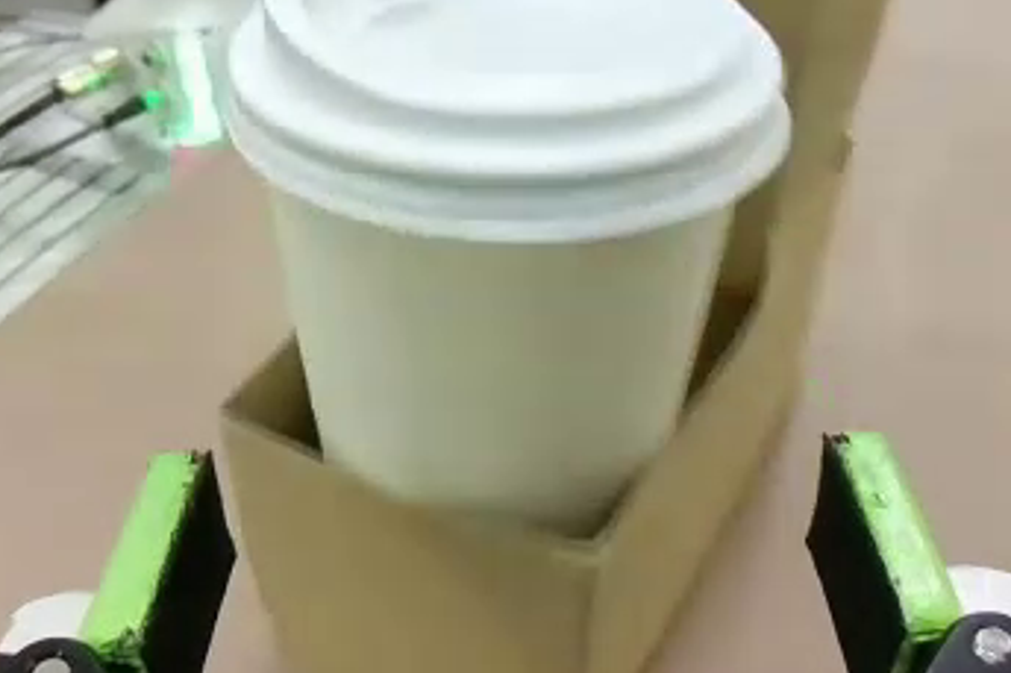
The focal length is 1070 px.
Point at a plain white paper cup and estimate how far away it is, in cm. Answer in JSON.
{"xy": [506, 121], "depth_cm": 13.7}
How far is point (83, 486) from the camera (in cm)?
30.4
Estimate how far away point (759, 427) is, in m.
0.283
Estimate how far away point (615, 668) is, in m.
0.217
